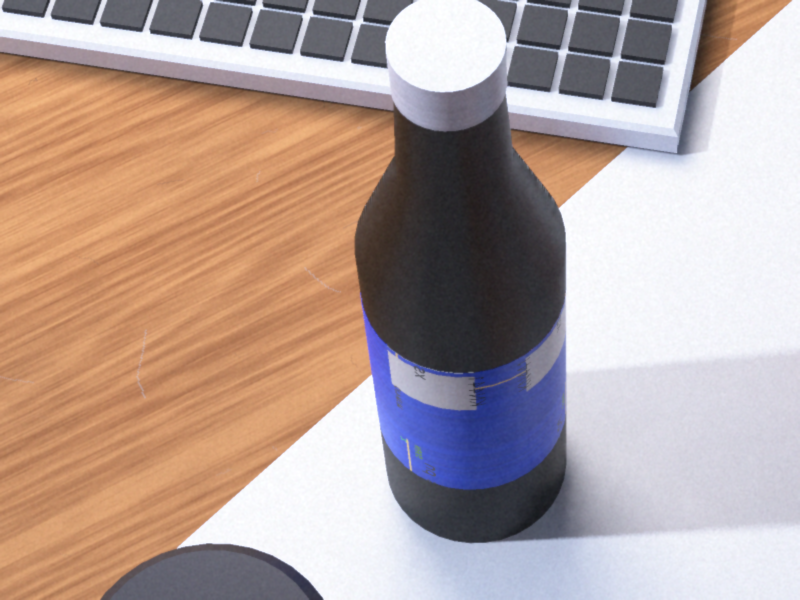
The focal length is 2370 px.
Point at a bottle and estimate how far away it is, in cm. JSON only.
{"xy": [463, 288], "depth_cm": 64.5}
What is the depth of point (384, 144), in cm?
85.6
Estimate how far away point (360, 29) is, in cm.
86.1
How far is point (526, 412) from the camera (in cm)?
70.6
